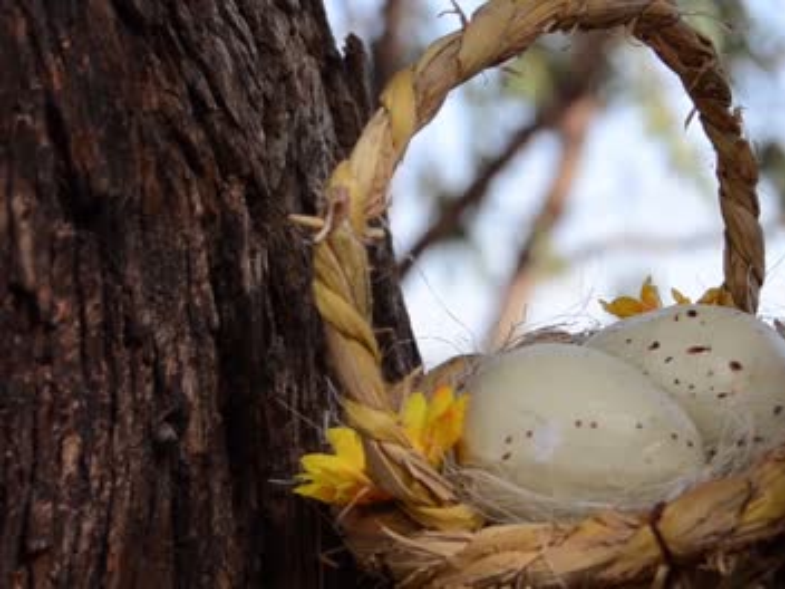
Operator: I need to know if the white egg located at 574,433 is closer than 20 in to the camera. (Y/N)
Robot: Y
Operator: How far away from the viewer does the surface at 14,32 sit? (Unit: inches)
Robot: 15.6
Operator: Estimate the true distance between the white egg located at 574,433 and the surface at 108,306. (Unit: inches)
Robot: 3.1
